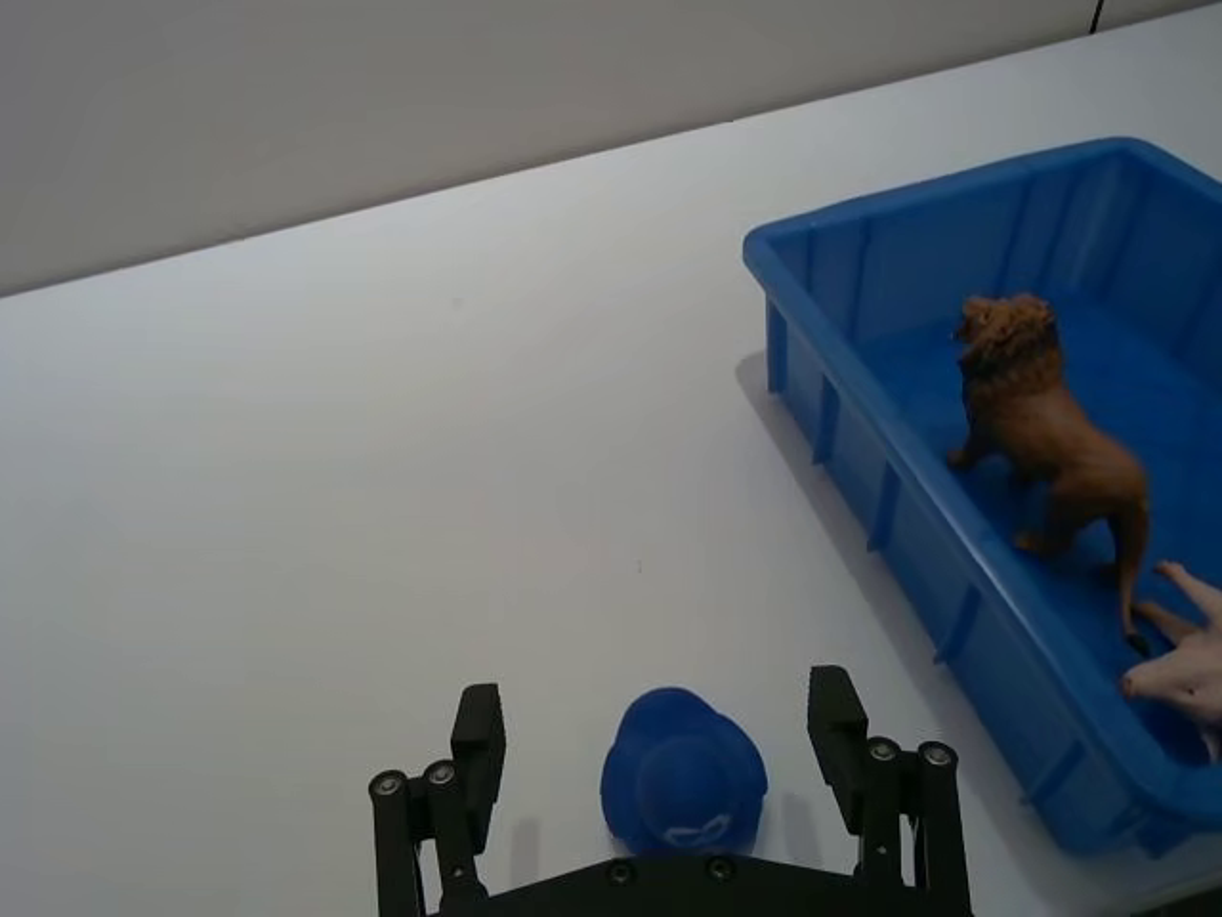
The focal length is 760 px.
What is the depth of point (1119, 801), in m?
0.17
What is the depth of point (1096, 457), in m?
0.23
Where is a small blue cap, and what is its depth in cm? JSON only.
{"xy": [684, 770], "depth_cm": 19.7}
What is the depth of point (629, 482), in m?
0.31
